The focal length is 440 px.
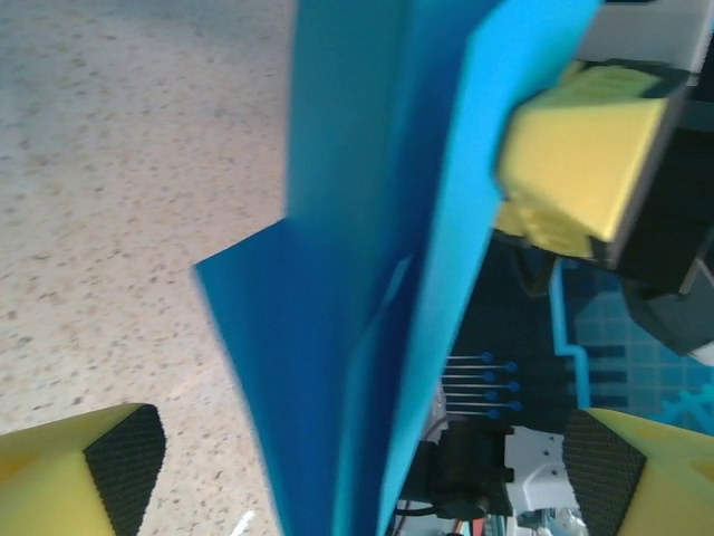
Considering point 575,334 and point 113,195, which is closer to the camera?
point 113,195

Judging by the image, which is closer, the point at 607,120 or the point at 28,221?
the point at 607,120

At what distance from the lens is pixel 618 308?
0.643 m

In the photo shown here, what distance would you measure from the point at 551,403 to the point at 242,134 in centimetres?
65.1

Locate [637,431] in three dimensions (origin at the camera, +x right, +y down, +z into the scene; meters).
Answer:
(0.050, 0.029, 0.076)

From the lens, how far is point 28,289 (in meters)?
0.182

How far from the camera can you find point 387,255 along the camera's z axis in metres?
0.089

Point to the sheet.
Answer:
(368, 280)

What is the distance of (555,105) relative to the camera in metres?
0.096

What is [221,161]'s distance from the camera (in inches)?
11.83

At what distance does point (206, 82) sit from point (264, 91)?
0.235 feet

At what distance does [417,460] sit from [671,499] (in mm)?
426

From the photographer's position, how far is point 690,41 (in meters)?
0.147

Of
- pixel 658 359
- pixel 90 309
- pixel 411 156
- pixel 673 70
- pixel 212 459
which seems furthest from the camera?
pixel 658 359

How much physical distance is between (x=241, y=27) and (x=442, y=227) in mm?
322

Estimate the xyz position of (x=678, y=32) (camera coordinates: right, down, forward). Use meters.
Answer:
(0.110, -0.080, 0.147)

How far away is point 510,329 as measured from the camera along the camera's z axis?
71.2 centimetres

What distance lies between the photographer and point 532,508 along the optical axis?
398 mm
